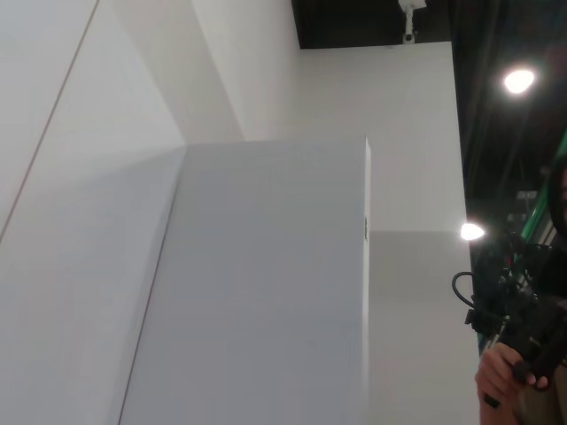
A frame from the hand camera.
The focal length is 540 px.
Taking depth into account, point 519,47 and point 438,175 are 5 ft apart.
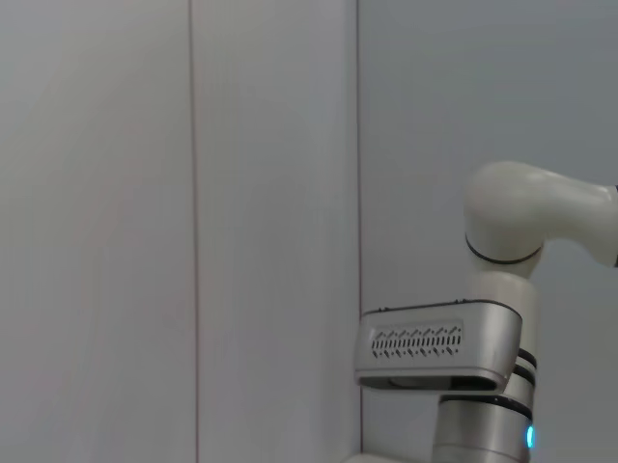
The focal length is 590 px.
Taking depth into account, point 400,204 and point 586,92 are 1 ft apart.
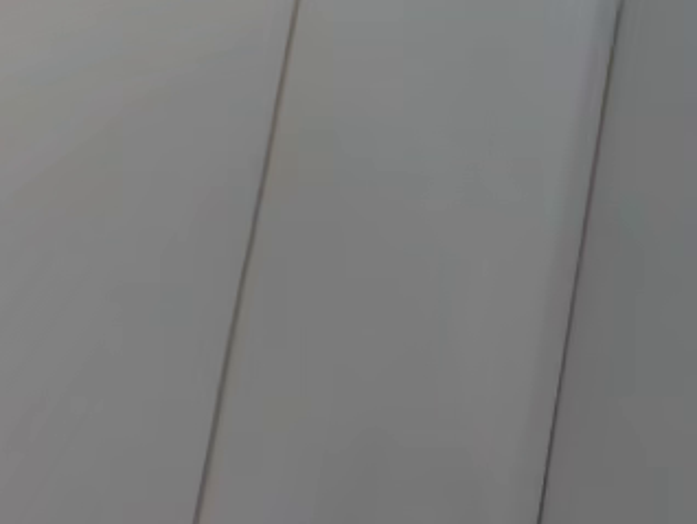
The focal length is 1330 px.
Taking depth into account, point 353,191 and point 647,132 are 1 ft apart.
